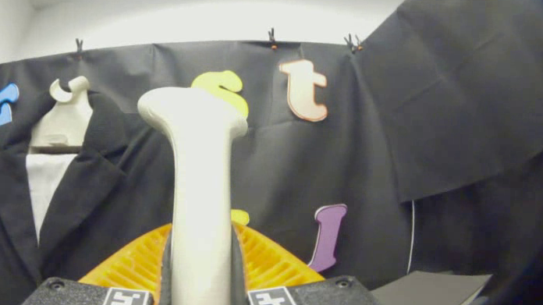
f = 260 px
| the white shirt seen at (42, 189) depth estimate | 9.6 centimetres. |
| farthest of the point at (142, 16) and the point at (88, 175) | The point at (142, 16). |
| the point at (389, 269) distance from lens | 35.3 centimetres. |
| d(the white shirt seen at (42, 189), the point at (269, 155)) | 26.5 centimetres. |
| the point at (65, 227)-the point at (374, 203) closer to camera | The point at (65, 227). |
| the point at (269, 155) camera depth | 33.2 centimetres. |
